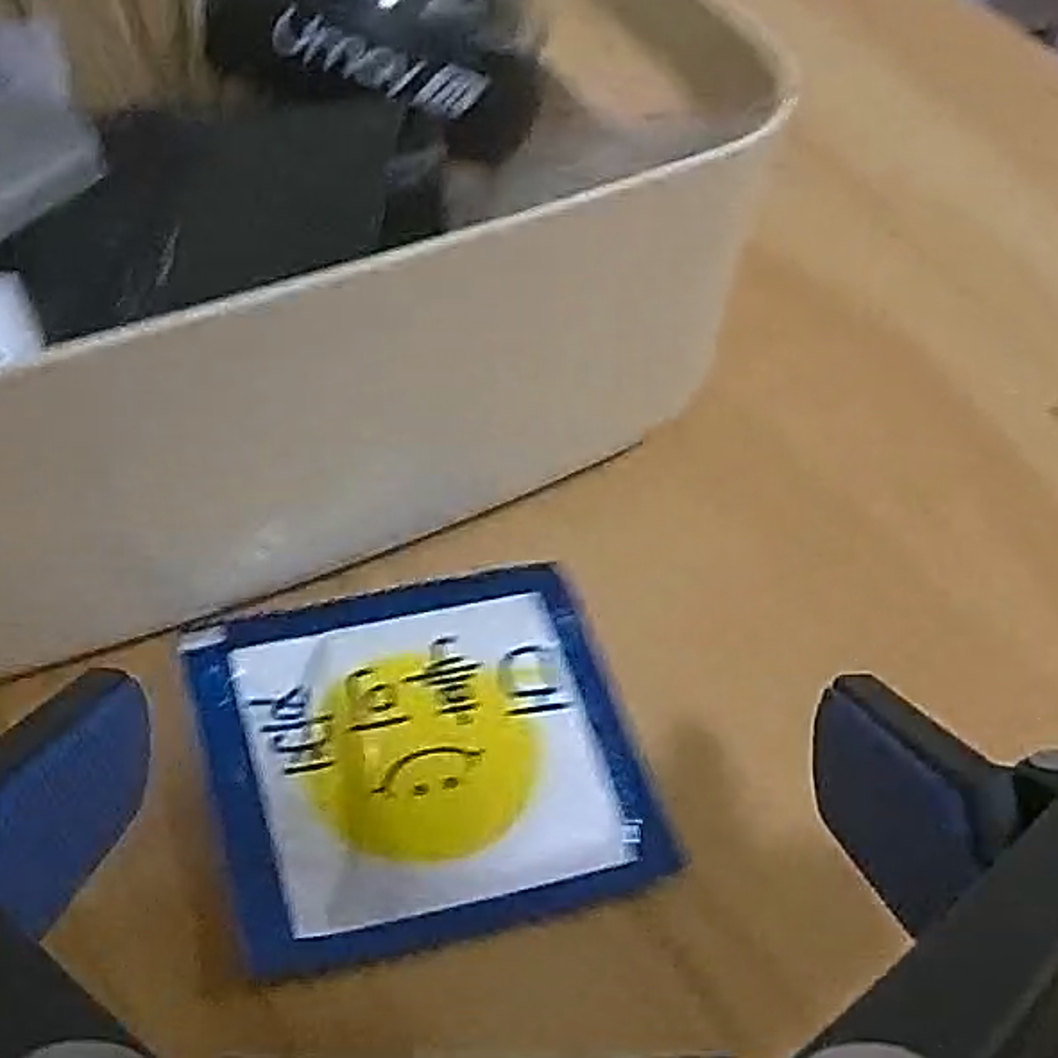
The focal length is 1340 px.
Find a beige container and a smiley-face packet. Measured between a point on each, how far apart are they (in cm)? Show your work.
Beige container: at (158, 473), depth: about 16.4 cm
Smiley-face packet: at (418, 765), depth: about 17.6 cm
Difference across the image: about 5.1 cm
Depth difference = 17.6 - 16.4 = 1.2 cm
Straight-line distance = sqrt(difference across the image^2 + depth difference^2) = sqrt(5.1^2 + 1.2^2) = 5.2 cm
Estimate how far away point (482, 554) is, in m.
0.21
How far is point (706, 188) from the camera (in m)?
0.18
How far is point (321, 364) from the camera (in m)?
0.17
